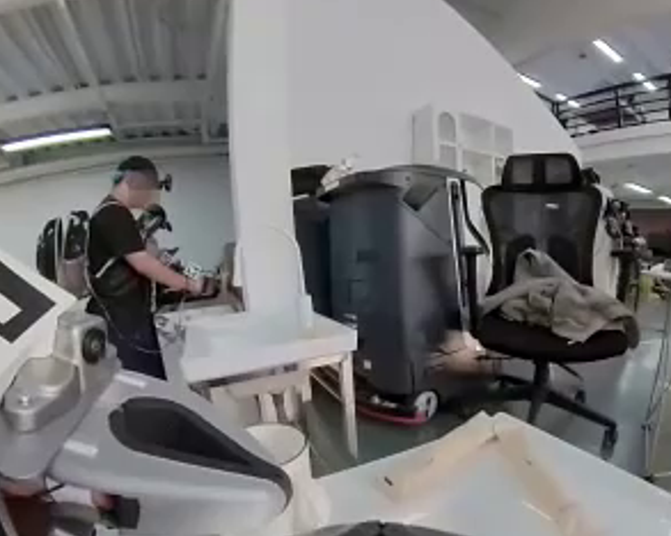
1. what is distance of the spot at pixel (468, 56) to the camera
(Unit: metres) Round it. Just the number.
3.2
2. what is distance of the spot at pixel (115, 140) to the camera
(Unit: metres) Round it. Just the number.
4.5
3. what is distance of the spot at pixel (314, 404) to the camera
(Unit: metres) Round it. Just the number.
1.7
4. what is distance of the spot at pixel (193, 131) to the camera
(Unit: metres) Round it. Just the number.
4.8
5. what is distance of the spot at pixel (562, 305) to the camera
(Unit: metres) Round it. Just the number.
1.1
6. what is distance of the spot at pixel (193, 218) to the camera
(Unit: metres) Round it. Just the number.
4.8
7. How far off is the spot at pixel (271, 65) from whoever took this picture? (Unit: metres) Round it. Just the number.
1.6
